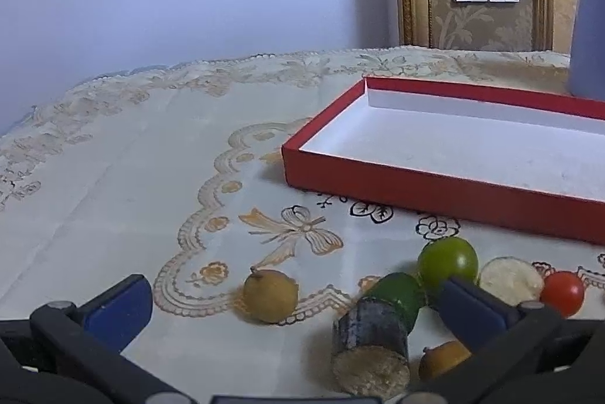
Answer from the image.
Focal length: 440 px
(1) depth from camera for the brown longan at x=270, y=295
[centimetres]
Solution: Its depth is about 21.6 cm.
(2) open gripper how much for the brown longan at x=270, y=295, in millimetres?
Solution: Somewhere near 29 mm.
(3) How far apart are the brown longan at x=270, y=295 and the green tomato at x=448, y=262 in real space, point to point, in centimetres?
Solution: That's roughly 9.3 cm.
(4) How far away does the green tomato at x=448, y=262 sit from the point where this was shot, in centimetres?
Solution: About 21.2 cm.
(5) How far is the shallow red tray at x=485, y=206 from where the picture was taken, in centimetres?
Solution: Depth: 26.4 cm.
